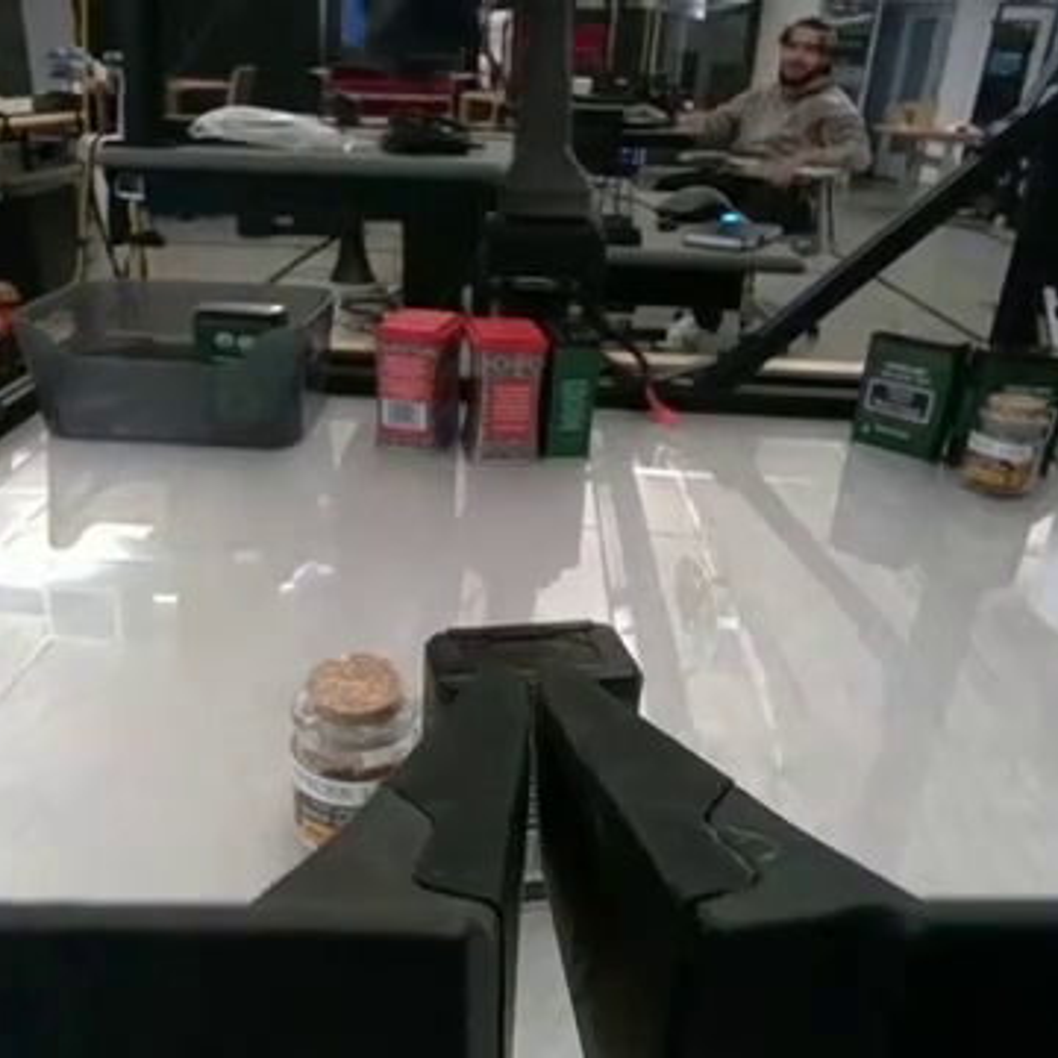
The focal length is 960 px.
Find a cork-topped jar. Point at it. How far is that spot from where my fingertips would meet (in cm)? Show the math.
Where the fingertips would meet: pixel (531, 704), depth ≈ 11.0 cm
Cork-topped jar: pixel (354, 715), depth ≈ 27.8 cm
Forward = object depth − fingertip depth = 27.8 − 11.0 = 16.8 cm
Right of the fingertips ≈ -3.6 cm
Down from the fingertips ≈ 3.3 cm
Distance = √(forward² + right² + down²) = √(16.8² + (-3.6)² + 3.3²) = 17.5 cm
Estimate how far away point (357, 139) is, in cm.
117.4
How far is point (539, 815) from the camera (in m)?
0.10
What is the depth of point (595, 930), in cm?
7.8
